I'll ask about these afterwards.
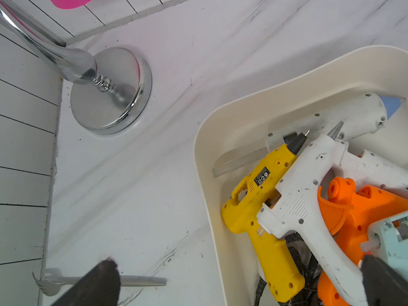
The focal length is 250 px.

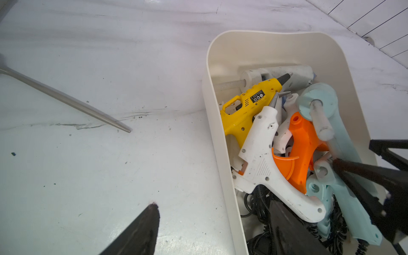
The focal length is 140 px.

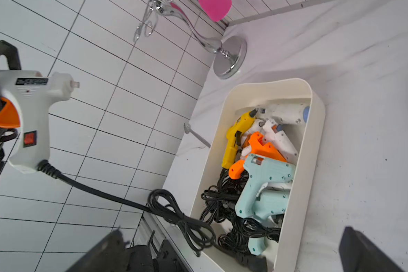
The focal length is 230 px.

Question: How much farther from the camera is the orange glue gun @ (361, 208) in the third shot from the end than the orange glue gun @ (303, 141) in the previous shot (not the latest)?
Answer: 41 mm

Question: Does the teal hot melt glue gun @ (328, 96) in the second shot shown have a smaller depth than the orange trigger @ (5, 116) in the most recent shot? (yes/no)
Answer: yes

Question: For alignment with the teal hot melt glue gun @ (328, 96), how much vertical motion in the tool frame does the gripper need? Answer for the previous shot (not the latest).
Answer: up 43 mm

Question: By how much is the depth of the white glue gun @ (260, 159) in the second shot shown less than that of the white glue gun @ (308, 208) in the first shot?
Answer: 41 mm

